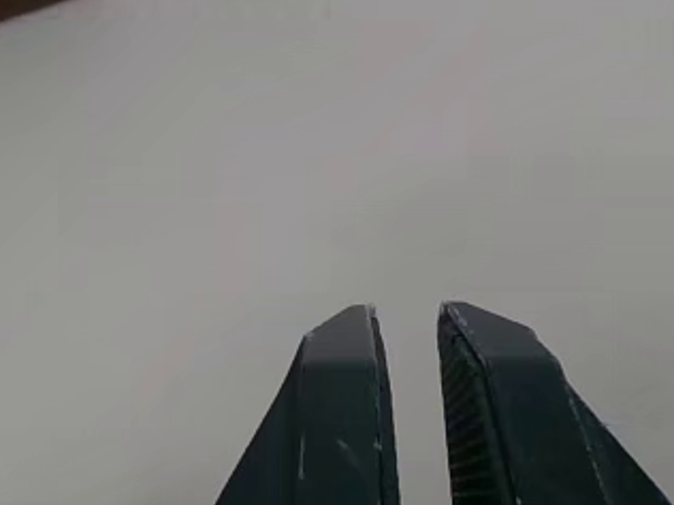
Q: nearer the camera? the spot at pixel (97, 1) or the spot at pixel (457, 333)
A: spot at pixel (457, 333)
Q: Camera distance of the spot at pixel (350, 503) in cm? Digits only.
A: 6.4
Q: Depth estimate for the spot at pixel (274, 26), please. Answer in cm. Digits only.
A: 36.4
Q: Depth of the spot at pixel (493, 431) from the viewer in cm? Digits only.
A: 7.0
